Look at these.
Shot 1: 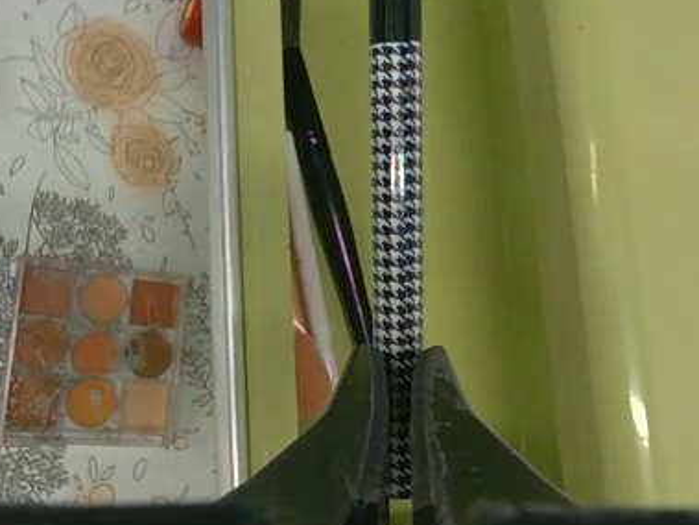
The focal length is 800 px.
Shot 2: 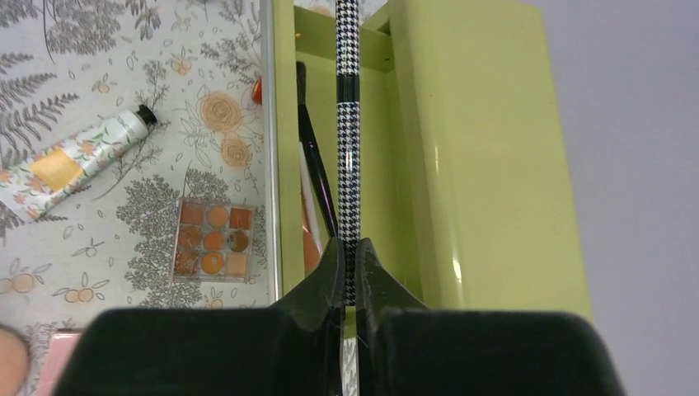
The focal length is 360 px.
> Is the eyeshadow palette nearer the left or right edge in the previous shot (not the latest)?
left
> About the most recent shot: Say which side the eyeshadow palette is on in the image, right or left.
left
